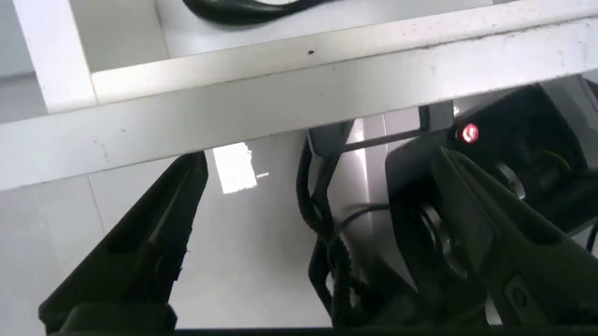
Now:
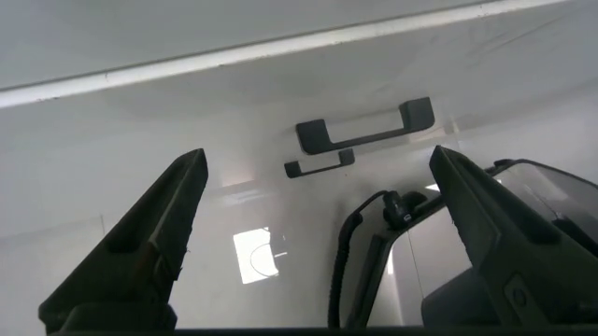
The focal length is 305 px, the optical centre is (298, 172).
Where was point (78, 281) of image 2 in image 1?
on the gripper
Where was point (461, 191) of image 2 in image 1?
on the gripper
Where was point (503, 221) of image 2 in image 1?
on the gripper
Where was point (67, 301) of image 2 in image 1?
on the gripper
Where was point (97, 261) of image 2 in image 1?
on the gripper
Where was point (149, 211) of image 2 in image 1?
on the gripper
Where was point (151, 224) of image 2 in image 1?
on the gripper
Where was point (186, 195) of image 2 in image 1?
on the gripper
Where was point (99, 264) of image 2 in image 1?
on the gripper
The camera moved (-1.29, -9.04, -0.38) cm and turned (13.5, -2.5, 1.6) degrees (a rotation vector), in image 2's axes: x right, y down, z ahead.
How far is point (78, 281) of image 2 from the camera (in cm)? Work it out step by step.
In image 1: it moves with the camera, so can't triangulate
Depth by eye ~ 7.1 cm
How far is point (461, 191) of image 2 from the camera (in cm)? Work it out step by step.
In image 1: it moves with the camera, so can't triangulate
Depth by eye ~ 10.6 cm
